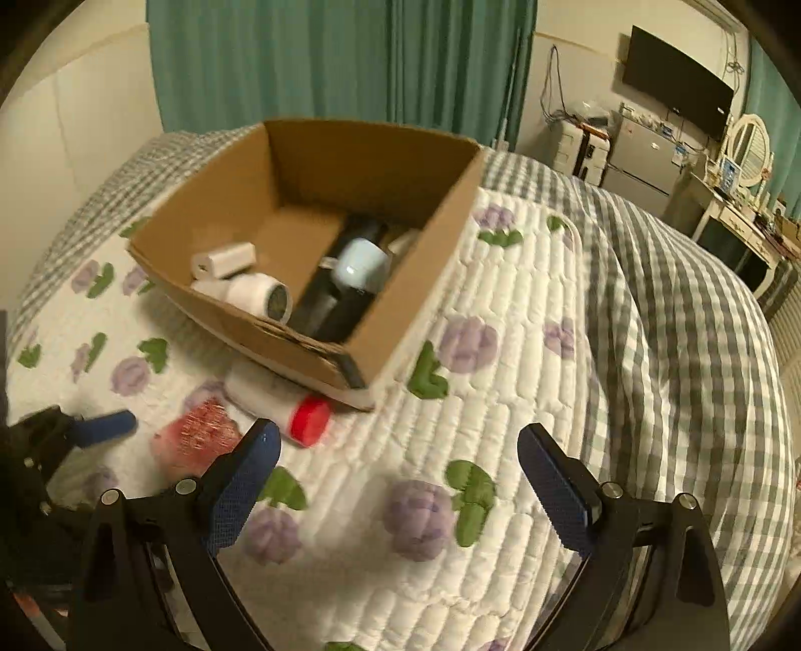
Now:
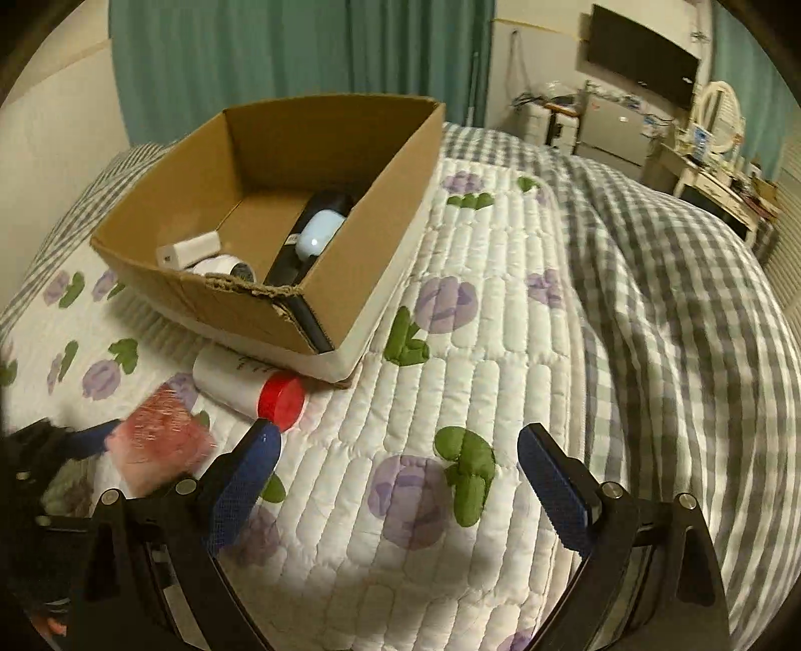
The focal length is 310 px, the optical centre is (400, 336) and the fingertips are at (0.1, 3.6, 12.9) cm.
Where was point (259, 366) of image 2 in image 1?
[292, 387]
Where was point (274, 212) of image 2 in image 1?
[308, 229]
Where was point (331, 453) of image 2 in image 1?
[352, 471]
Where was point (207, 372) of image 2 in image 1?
[240, 386]
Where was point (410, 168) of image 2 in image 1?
[449, 221]
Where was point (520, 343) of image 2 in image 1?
[530, 390]
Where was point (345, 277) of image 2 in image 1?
[384, 327]
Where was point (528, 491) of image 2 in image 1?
[520, 522]
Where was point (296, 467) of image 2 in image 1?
[319, 480]
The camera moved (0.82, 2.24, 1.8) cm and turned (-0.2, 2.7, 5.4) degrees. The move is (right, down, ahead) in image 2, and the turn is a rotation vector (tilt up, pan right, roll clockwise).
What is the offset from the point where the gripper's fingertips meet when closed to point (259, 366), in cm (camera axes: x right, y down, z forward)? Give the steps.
Same point in image 1: (292, 387)
Lens distortion: small
With the camera's turn undone = (292, 387) rotated by (0.2, -2.7, -5.4) degrees = (281, 398)
Disparity in y = 398 − 366 = 32 px
Pixels from centre = 398 − 336 = 62 px
Depth = (focal length × move down − pixels from centre × move ahead) ÷ disparity = (310 × 2.24 − 62 × 1.8) ÷ 32 = (694.4 − 111.6) ÷ 32 = 582.8 ÷ 32 = 18.2 cm
Right of the camera ≈ -9.0 cm
Down from the camera ≈ 1.9 cm
From the fingertips = (right, down, depth) − fingertips = (-9.0, 1.9, 18.2) − (0.1, 3.6, 12.9) = (-9.1, -1.7, 5.3) cm
Between the fingers? no
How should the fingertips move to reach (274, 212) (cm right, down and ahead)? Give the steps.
Same point in image 1: (308, 229)
Lens distortion: too large to triangulate
Estimated depth ≈ 27.5 cm
Right of the camera ≈ -12.7 cm
Down from the camera ≈ -12.5 cm
From the fingertips = (right, down, depth) − fingertips = (-12.7, -12.5, 27.5) − (0.1, 3.6, 12.9) = (-12.8, -16.1, 14.6) cm
Between the fingers? no
